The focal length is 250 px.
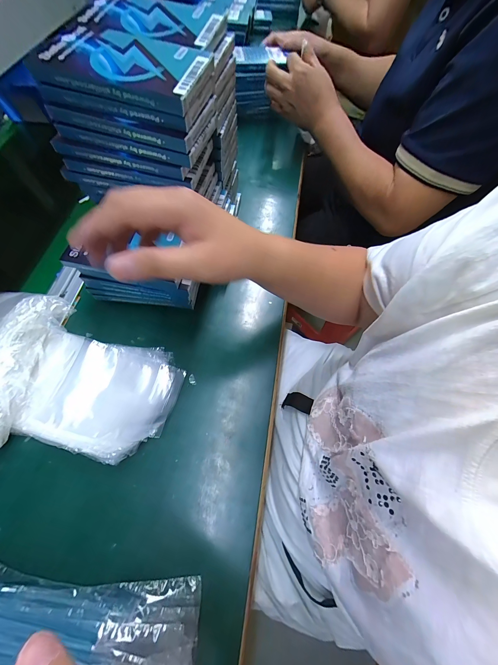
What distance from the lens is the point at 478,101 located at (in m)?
0.292

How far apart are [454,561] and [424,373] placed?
10.8 centimetres

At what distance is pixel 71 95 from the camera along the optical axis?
207mm

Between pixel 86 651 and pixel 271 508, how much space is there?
0.227 metres

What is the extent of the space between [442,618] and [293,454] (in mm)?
200

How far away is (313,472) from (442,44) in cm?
61.3

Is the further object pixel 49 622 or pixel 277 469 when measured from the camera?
pixel 277 469

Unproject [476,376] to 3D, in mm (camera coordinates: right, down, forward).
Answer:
(140, 27, 152)

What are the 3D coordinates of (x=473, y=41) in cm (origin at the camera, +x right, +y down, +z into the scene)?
(26.4, -34.1, 29.0)

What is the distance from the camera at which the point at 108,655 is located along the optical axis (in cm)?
16.3

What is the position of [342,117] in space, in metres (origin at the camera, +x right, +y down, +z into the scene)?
(0.151, -0.348, 0.401)

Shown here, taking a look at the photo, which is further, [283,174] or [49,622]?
[283,174]

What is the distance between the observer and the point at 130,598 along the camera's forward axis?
0.689 ft

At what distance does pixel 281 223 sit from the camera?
16.42 inches

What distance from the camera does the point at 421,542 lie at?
157mm

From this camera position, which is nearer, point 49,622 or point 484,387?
point 484,387

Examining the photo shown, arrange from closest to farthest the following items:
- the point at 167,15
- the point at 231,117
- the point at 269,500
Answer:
the point at 167,15 < the point at 231,117 < the point at 269,500

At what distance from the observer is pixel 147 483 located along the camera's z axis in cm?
26.4

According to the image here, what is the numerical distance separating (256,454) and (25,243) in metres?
0.844

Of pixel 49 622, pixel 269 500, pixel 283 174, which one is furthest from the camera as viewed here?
pixel 283 174

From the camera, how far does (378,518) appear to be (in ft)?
0.598

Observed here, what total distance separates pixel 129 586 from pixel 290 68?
70.7cm

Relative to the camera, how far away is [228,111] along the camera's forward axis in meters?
0.282
